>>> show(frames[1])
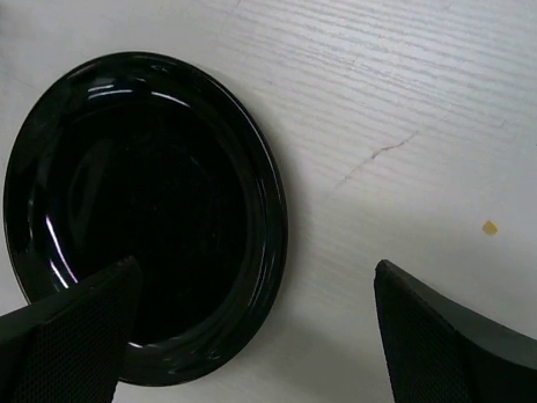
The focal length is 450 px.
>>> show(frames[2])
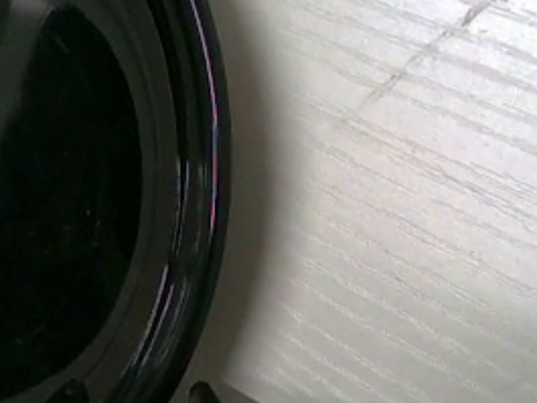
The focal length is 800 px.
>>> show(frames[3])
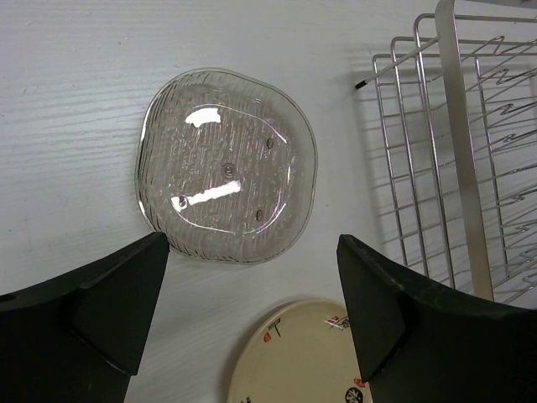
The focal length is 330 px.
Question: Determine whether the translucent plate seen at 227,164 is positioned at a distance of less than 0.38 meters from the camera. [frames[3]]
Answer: yes

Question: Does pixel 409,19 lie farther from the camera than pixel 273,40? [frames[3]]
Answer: yes

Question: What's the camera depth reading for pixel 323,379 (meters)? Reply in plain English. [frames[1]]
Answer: 0.197 meters or so.

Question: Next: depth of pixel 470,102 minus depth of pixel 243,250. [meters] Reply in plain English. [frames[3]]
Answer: by 0.160 meters

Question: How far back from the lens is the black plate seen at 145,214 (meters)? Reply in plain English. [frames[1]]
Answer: That's 0.219 meters.

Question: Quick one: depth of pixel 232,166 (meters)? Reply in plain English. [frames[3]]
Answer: I'd estimate 0.268 meters.

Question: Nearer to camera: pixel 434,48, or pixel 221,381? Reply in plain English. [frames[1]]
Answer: pixel 434,48

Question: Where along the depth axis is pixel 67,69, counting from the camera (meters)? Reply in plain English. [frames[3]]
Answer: Around 0.218 meters.

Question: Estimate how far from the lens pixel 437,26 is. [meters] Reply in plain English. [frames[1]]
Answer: Roughly 0.172 meters.

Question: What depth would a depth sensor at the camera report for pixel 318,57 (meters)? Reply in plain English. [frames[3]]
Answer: The camera is 0.314 meters from pixel 318,57.

